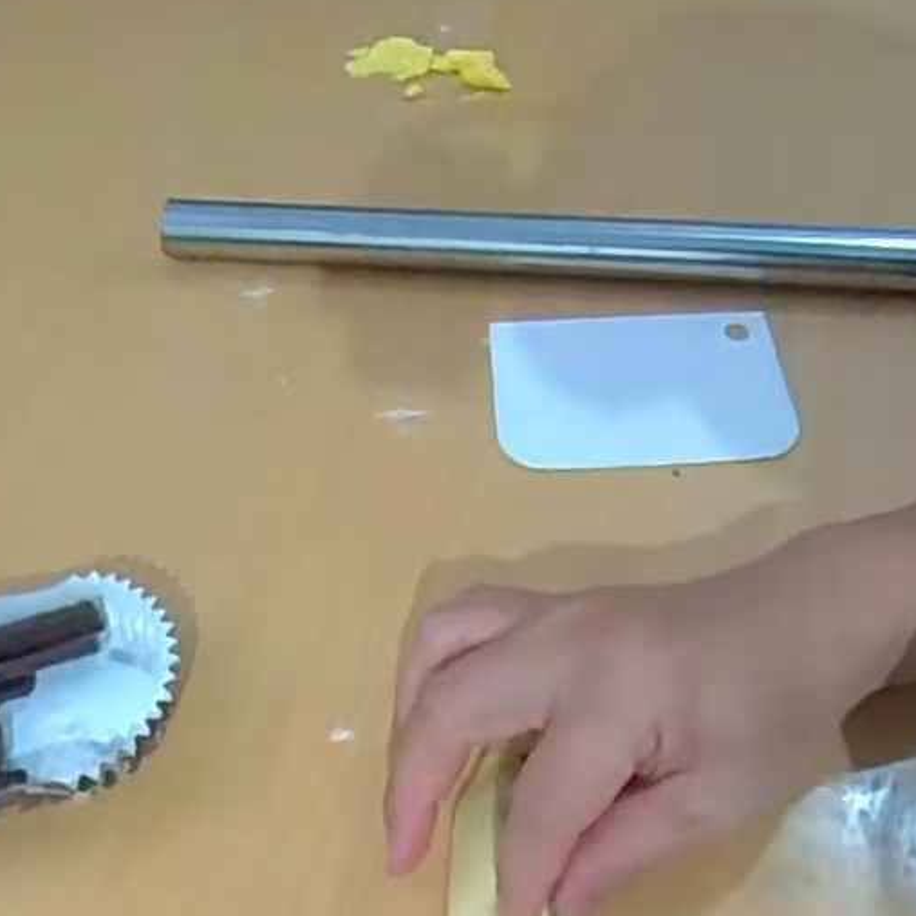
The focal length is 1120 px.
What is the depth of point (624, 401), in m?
0.425
